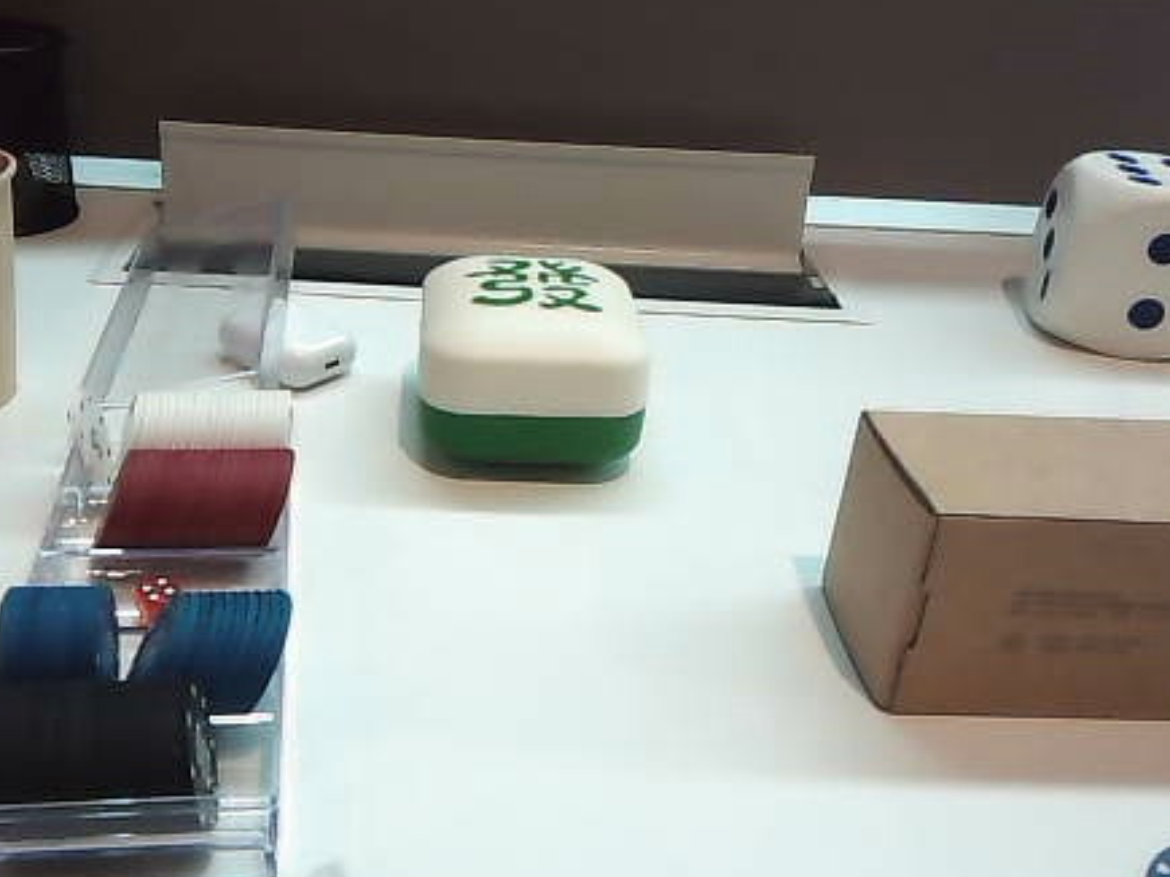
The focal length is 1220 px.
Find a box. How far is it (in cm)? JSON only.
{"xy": [1026, 566], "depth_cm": 33.2}
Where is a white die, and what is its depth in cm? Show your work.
Position in the image: (1144, 238)
Edges: (1127, 355), (1161, 154)
Span in the image = √((1161 − 1127)² + (355 − 154)²) = 204 px
Physical span ≈ 10.1 cm
Distance from the camera = focal length × physical span ÷ span in the image = 1220 × 10.1 ÷ 204 = 60.4 cm
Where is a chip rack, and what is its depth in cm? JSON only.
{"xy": [224, 270], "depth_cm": 62.3}
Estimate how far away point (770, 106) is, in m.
0.697
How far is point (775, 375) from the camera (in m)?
0.556
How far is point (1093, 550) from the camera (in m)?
0.330
